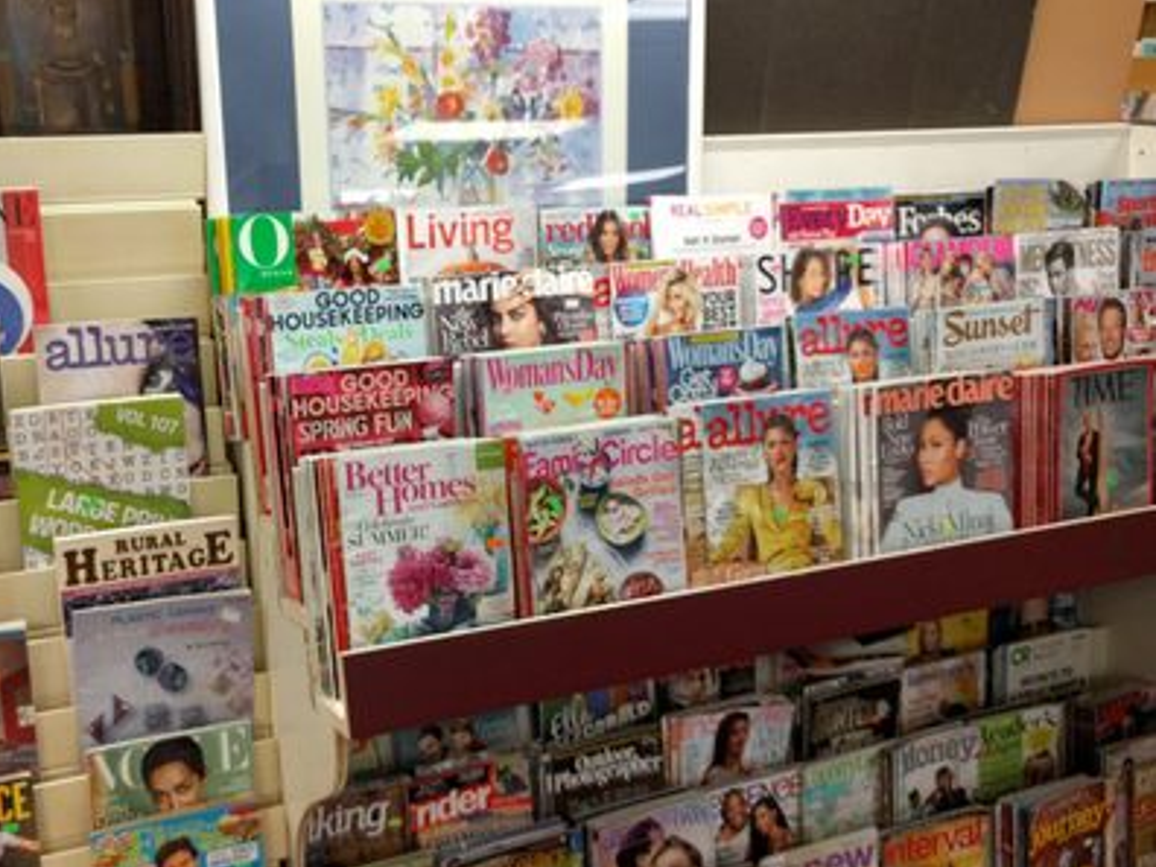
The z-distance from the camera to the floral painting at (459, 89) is 88 inches.
